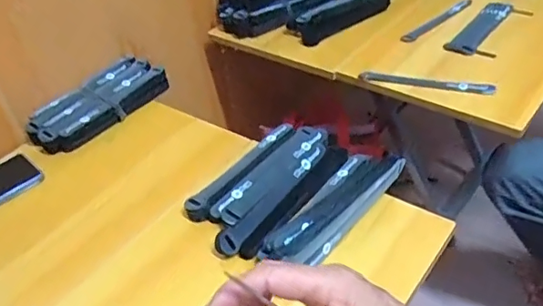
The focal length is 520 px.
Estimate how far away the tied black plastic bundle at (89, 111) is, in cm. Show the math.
Edges: (33, 143), (160, 66)
Real size ≈ 23.1 cm
Apparent size = √((160 − 33)² + (143 − 66)²) = 149 px
Depth = focal length × real size ÷ apparent size = 520 × 23.1 ÷ 149 = 80.6 cm
